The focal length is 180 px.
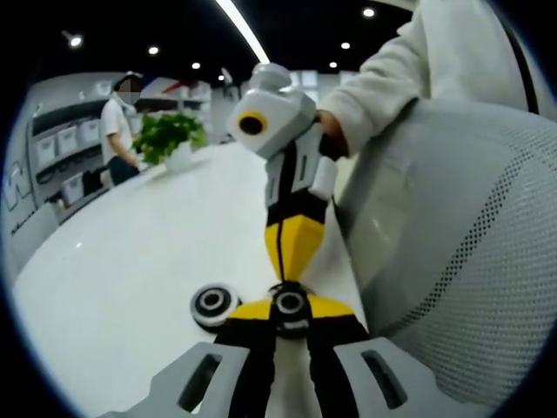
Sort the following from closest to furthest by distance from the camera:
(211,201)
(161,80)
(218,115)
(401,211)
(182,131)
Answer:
(401,211)
(211,201)
(182,131)
(161,80)
(218,115)

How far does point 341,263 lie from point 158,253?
238 millimetres

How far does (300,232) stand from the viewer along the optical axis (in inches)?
5.03

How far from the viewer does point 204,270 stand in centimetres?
18.5

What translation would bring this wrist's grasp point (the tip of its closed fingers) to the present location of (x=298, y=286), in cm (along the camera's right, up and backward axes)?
(0.6, 0.3, -1.8)

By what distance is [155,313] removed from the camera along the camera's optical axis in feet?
0.416

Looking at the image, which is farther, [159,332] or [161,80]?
[161,80]

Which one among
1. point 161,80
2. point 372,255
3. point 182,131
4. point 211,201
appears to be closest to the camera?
point 372,255

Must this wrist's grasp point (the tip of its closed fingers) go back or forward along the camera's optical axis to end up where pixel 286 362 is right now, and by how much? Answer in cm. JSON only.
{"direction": "back", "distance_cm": 1.9}

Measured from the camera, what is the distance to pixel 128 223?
0.307 meters

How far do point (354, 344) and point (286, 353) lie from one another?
0.072 meters

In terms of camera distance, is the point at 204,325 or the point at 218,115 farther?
the point at 218,115

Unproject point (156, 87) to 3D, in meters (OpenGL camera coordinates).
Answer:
(-2.390, 2.341, -2.183)

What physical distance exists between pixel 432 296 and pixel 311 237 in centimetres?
11.1

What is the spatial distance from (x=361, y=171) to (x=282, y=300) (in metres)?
0.218

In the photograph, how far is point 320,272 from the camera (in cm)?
17.4

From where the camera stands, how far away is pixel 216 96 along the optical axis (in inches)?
155.55

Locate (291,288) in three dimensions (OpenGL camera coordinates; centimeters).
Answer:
(0.4, -5.6, -13.1)

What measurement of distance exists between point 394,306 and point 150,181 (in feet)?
2.984

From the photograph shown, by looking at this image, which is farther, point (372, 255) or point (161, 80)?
point (161, 80)

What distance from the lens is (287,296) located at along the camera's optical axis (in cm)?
12.5

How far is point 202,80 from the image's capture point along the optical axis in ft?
11.063

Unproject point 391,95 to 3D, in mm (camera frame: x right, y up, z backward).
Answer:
(138, 155, -176)

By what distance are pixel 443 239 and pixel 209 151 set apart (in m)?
1.442

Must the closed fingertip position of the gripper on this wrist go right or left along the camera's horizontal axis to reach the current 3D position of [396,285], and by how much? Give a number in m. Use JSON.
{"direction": "right", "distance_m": 0.099}

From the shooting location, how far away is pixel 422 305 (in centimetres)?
10.4

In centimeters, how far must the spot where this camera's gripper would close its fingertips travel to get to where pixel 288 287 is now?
1.6
